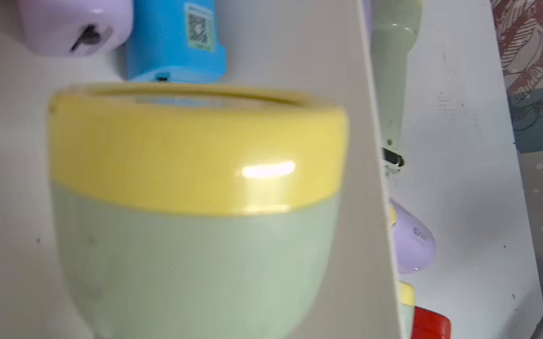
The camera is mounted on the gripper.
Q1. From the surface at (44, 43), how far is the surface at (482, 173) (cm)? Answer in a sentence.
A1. The vector from the surface at (44, 43) to the surface at (482, 173) has a length of 49.1 centimetres.

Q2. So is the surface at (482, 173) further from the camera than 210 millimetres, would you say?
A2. yep

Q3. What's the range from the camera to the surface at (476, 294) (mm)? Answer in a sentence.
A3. Looking through the camera, the surface at (476, 294) is about 420 millimetres away.

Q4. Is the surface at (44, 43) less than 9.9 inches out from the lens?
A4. yep

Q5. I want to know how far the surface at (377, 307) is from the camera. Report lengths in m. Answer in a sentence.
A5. From the viewpoint of this photo, the surface at (377, 307) is 0.118 metres away.

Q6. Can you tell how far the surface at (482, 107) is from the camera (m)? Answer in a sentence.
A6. In camera coordinates, the surface at (482, 107) has a depth of 0.519 metres.

